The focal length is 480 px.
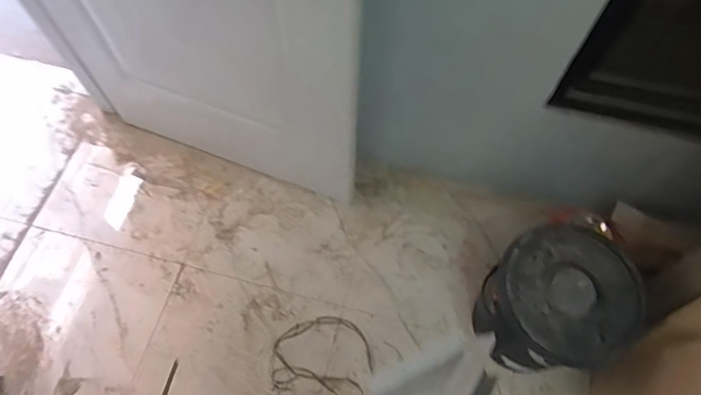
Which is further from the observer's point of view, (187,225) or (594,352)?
(187,225)

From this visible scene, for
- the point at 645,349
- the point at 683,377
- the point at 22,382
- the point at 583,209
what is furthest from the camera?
the point at 583,209

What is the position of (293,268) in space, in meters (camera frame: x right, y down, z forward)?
(-0.163, 0.204, 1.392)

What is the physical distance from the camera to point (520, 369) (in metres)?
1.247

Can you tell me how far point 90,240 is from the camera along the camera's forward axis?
141.4 cm

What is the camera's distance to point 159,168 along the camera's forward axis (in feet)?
4.997

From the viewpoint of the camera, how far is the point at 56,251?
138.8cm

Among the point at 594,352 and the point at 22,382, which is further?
the point at 22,382

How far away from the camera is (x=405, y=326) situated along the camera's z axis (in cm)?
131.9

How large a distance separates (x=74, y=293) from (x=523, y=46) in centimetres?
150.7

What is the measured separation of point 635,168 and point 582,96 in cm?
24.7

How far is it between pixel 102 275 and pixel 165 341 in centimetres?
27.2

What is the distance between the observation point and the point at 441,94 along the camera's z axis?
5.238 feet

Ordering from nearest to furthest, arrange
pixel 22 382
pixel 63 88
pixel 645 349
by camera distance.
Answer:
pixel 645 349 < pixel 22 382 < pixel 63 88

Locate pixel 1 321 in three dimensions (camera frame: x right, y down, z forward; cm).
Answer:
(-94.5, 33.5, 130.8)

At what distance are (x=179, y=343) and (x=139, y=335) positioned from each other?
115 millimetres

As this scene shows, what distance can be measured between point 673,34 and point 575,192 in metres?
0.574

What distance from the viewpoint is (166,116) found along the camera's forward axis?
1493 millimetres

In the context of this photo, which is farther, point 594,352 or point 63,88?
point 63,88

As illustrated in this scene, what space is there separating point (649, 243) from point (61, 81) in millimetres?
1913

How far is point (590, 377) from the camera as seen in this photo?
1212 millimetres

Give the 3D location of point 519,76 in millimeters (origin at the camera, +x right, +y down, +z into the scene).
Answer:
(527, -377, 1509)

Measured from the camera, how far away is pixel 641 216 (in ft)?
4.318
